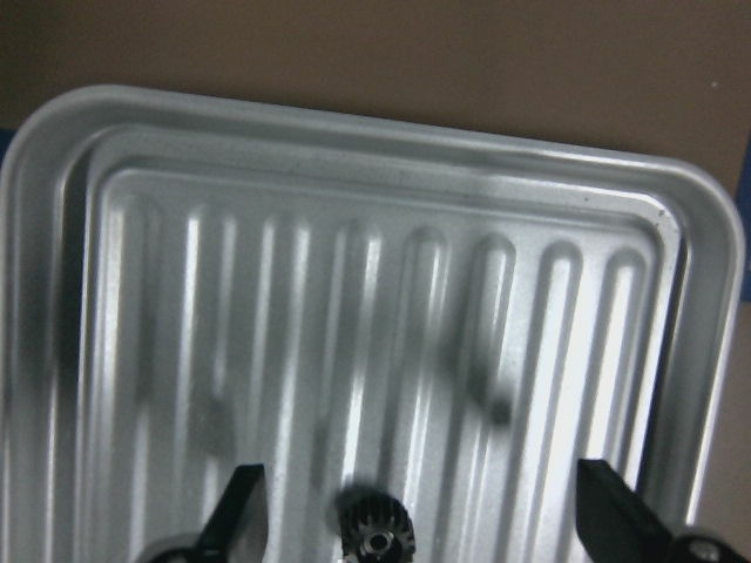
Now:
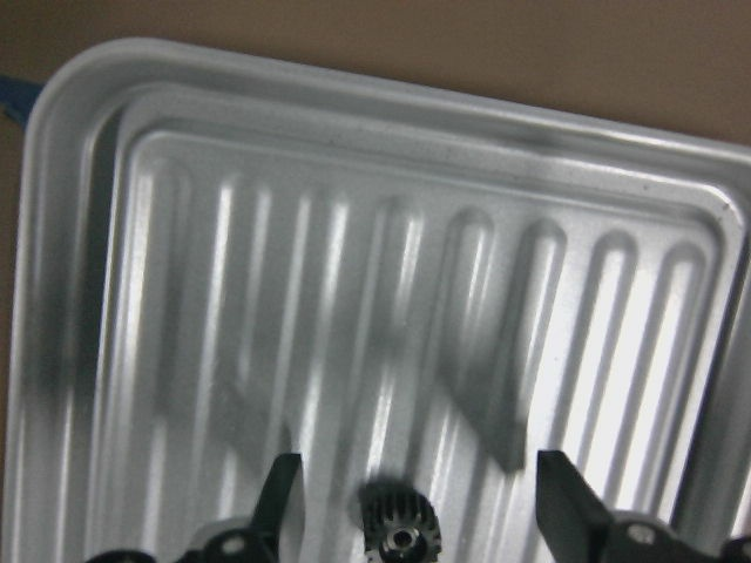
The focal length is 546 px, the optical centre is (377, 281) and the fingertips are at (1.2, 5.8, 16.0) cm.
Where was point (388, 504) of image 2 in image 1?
[363, 510]
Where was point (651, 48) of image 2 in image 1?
[583, 74]
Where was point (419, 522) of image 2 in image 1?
[393, 525]
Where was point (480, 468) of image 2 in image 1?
[449, 470]
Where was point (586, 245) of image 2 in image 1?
[534, 255]
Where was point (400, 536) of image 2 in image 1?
[376, 540]
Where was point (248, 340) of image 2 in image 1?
[221, 362]
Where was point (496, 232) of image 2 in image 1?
[450, 248]
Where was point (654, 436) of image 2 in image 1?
[610, 430]
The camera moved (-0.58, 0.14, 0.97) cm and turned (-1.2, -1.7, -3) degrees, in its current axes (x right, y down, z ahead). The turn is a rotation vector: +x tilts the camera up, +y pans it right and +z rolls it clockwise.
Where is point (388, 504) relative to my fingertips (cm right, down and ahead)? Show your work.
Same point in image 1: (363, 510)
Lens distortion: small
With the camera's turn undone = (363, 510) rotated by (1.2, 1.7, 3) degrees = (368, 496)
Parallax in x = 368 − 388 = -20 px
Pixels from centre = 368 − 377 = -9 px
Depth = (focal length × move right − pixels from centre × move ahead) / parallax = (546 × (-0.58) − (-9) × 0.97) / (-20) = (-316.68 − (-8.73)) / (-20) = -307.95 / (-20) = 15.4 cm
Right of the camera = (x − centre x) × depth / focal length = (388 − 377) × 15.4 / 546 = 0.3 cm
Down from the camera = (y − centre y) × depth / focal length = (504 − 281) × 15.4 / 546 = 6.3 cm
Offset = (right, down, depth) − fingertips = (0.3, 6.3, 15.4) − (1.2, 5.8, 16.0) = (-0.9, 0.5, -0.6) cm
Is that point where the fingertips would close? yes
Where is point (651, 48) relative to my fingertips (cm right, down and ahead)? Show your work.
Same point in image 1: (583, 74)
Lens distortion: small
With the camera's turn undone = (583, 74) rotated by (1.2, 1.7, 3) degrees = (615, 70)
Parallax in x = 615 − 651 = -36 px
Pixels from centre = 615 − 377 = 238 px
Depth = (focal length × move right − pixels from centre × move ahead) / parallax = (546 × (-0.58) − 238 × 0.97) / (-36) = (-316.68 − 230.86) / (-36) = -547.54 / (-36) = 15.2 cm
Right of the camera = (x − centre x) × depth / focal length = (651 − 377) × 15.2 / 546 = 7.6 cm
Down from the camera = (y − centre y) × depth / focal length = (48 − 281) × 15.2 / 546 = -6.5 cm
Offset = (right, down, depth) − fingertips = (7.6, -6.5, 15.2) − (1.2, 5.8, 16.0) = (6.4, -12.3, -0.8) cm
Is that point where the fingertips would close? no
